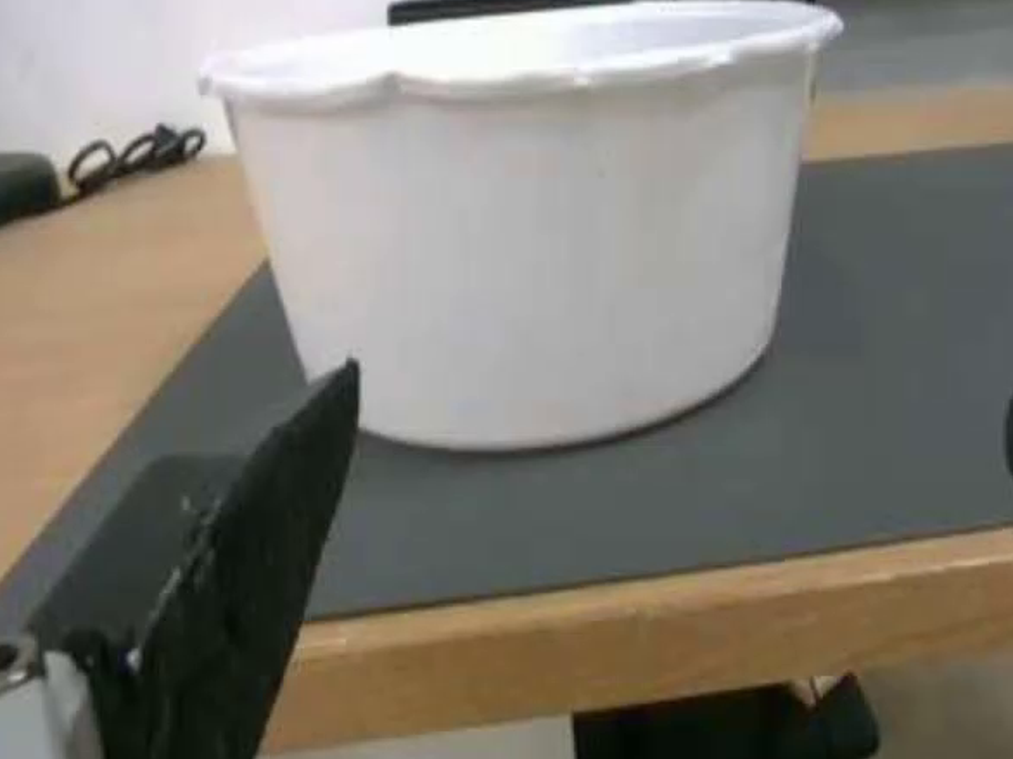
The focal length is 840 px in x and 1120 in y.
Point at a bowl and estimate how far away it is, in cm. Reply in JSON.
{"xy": [529, 223], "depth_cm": 24.4}
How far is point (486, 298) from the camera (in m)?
0.253
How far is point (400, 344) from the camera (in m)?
0.263
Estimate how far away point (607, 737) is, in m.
1.197
